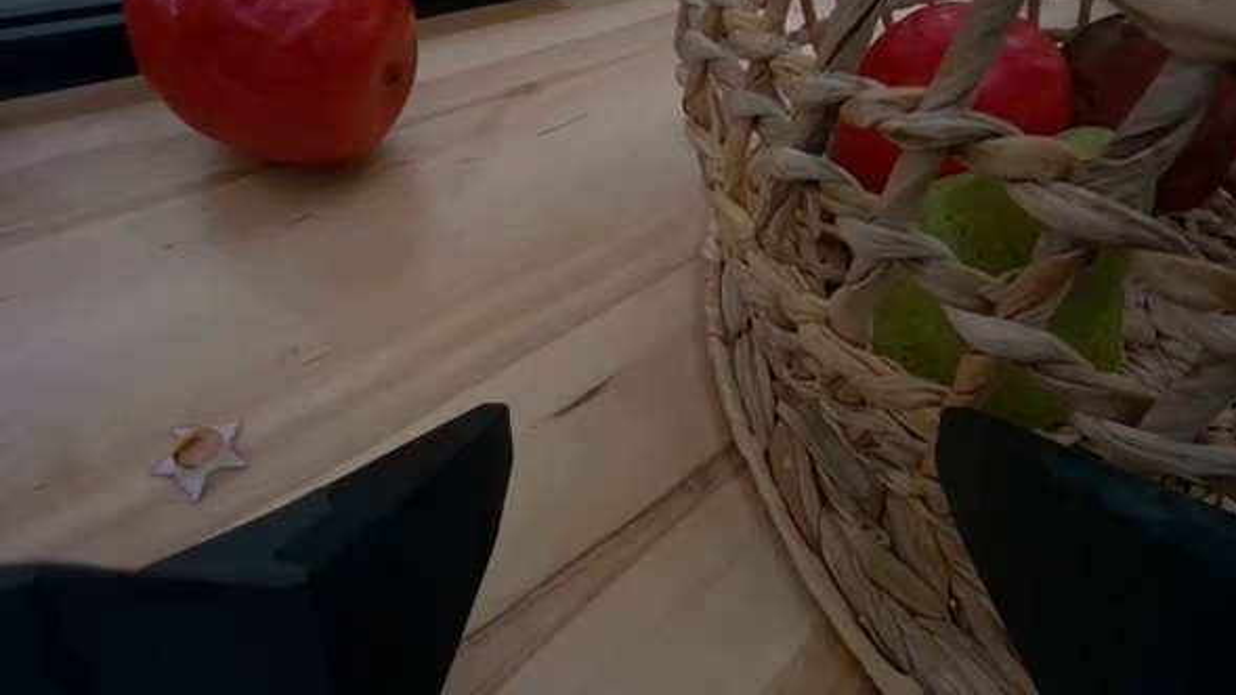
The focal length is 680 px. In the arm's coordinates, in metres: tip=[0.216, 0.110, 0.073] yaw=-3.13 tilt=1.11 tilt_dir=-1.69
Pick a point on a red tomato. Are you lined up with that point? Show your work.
Red tomato: pixel (265, 45)
Going straight down, the gripper lands at: (631, 627)
Error right in the picture ≈ -0.129 m
Error up in the picture ≈ 0.137 m
Picture right, in the arm's axes = (cos(yaw), sin(yaw)) = (cos(-3.13), sin(-3.13)) = (-1.000, -0.012)
Picture up, in the arm's axes = (-sin(yaw), cos(yaw)) = (0.012, -1.000)
Move = error right · picture right + error up · picture up = -0.129 · (-1.000, -0.012) + 0.137 · (0.012, -1.000) = (0.131, -0.135) m
New position = tip + move = (0.216, 0.110) + (0.131, -0.135) = (0.347, -0.025) m
Length of the move = √(0.131² + (-0.135)²) = 0.188 m
Lined up (within 0.02 m)? 0.188 ≥ 0.02, so no
